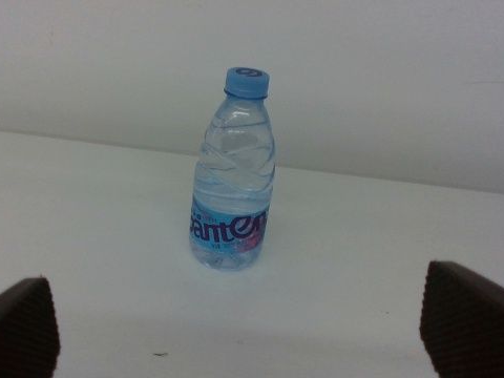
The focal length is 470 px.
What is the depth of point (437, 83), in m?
0.612
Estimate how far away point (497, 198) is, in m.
0.617
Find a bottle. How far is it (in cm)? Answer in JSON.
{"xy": [235, 164], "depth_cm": 34.3}
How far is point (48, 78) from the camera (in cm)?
61.3
